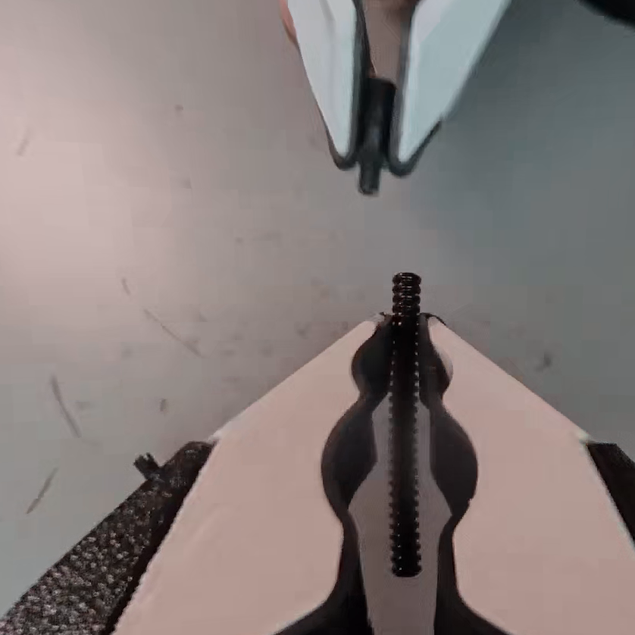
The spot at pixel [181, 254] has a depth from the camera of 21.4 cm.
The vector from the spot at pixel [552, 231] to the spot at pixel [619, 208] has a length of 2.6 cm.
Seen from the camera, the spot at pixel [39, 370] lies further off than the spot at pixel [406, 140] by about 6.2 cm.
